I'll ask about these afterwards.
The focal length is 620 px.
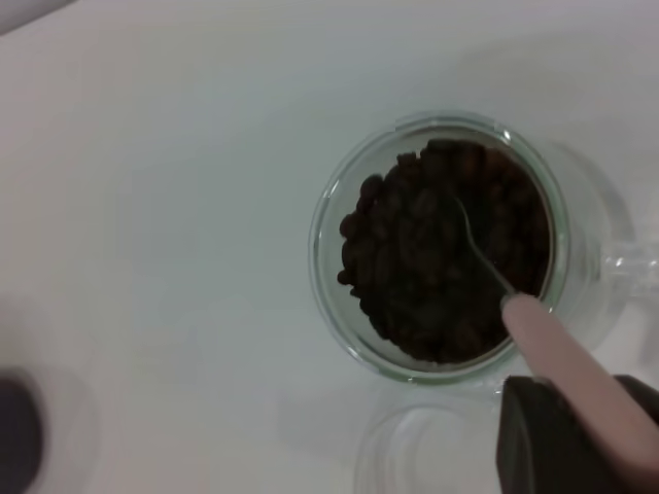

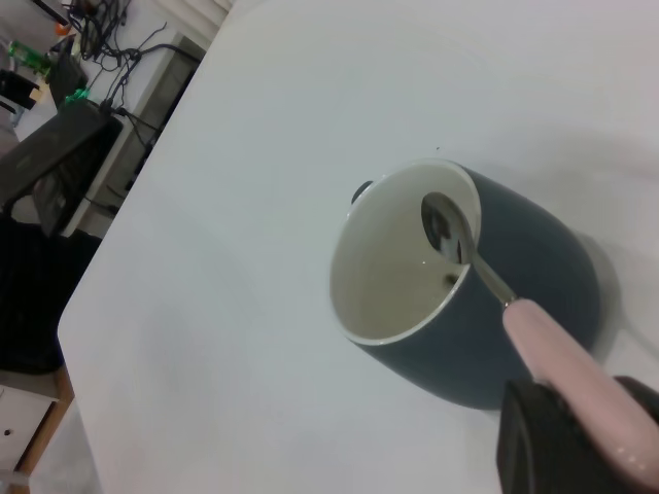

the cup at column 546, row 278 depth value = 22.8 centimetres
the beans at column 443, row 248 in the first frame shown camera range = 20.7 centimetres
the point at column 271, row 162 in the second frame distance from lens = 53.3 centimetres
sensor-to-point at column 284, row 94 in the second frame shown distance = 56.4 centimetres
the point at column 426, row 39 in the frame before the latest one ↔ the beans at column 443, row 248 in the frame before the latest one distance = 13.1 centimetres
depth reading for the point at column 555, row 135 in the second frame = 31.7 centimetres
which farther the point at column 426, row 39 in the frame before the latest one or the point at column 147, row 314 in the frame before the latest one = the point at column 147, row 314 in the frame before the latest one
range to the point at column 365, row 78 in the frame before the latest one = 30.9 centimetres
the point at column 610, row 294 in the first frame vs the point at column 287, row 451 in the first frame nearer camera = the point at column 610, row 294 in the first frame
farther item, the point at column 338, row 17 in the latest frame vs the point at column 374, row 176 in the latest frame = the point at column 338, row 17 in the latest frame
